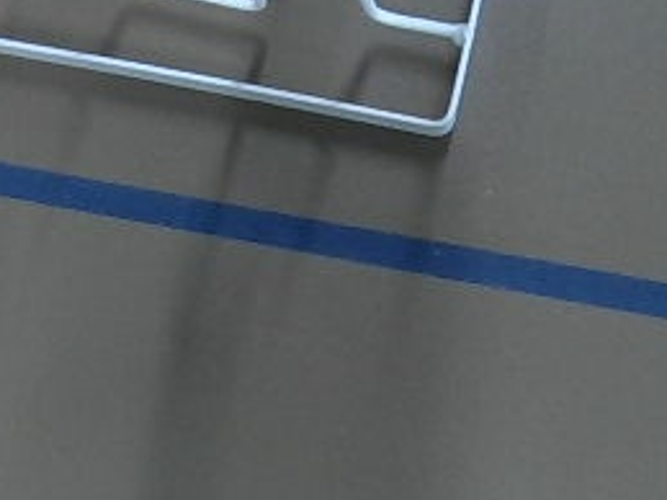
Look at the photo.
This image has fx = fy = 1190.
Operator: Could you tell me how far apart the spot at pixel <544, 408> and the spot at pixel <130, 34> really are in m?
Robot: 0.159m
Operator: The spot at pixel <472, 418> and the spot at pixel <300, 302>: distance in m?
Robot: 0.058m
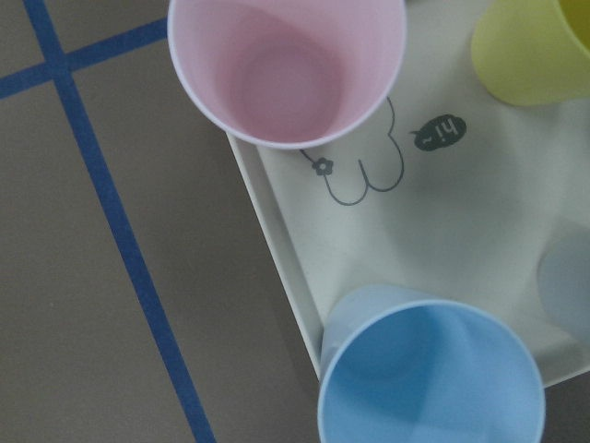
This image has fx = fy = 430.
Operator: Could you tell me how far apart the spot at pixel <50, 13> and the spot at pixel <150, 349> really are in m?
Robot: 0.176m
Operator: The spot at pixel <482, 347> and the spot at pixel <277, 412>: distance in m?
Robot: 0.110m
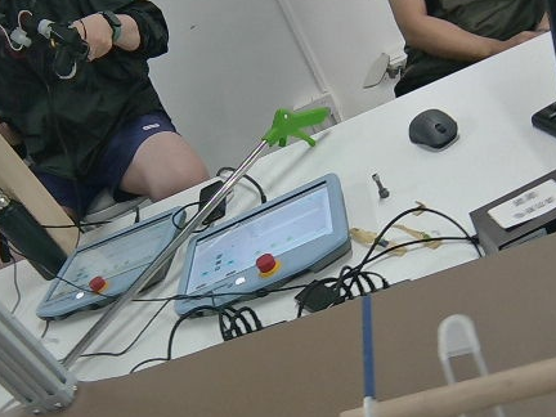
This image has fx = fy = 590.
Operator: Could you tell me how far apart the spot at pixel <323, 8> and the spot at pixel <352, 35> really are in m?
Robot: 0.156m
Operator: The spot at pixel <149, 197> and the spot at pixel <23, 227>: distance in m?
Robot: 0.354m
